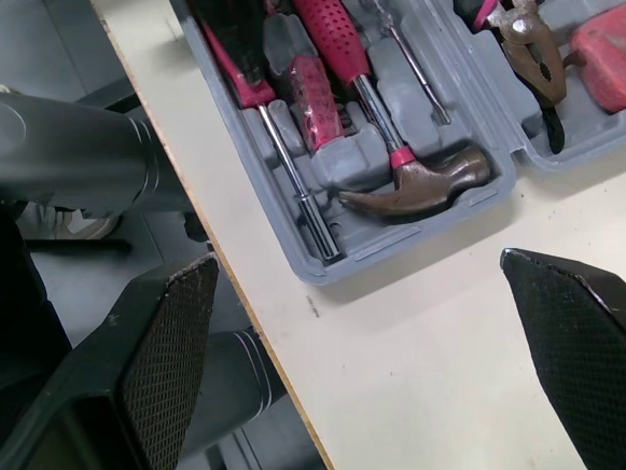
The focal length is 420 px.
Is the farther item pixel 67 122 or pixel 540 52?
pixel 67 122

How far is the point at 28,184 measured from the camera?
1.063 ft

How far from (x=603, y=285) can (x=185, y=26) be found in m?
0.230

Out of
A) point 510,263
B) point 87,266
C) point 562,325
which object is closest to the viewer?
point 562,325

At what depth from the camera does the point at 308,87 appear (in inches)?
8.57

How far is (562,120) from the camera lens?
0.209 meters

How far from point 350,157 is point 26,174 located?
0.259m

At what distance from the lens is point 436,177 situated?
8.04 inches

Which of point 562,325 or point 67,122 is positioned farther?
point 67,122

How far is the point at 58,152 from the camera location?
1.098 ft

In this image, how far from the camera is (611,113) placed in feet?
0.686

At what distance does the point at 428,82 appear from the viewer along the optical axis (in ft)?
0.712

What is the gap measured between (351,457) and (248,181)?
0.146m

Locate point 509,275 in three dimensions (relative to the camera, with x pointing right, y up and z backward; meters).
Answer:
(0.048, -0.010, -0.101)

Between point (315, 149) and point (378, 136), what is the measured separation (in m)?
0.033

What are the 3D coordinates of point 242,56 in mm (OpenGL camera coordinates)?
(-34, 87, -205)

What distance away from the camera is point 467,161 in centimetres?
20.4

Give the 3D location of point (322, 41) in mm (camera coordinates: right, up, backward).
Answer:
(5, 102, -221)

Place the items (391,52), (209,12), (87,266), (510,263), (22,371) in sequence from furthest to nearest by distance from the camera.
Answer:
(87,266) → (22,371) → (391,52) → (209,12) → (510,263)

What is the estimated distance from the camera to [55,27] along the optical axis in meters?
1.022

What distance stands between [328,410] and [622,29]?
0.240 metres

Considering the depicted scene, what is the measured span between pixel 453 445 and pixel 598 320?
0.519 feet

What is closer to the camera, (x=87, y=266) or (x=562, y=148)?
(x=562, y=148)
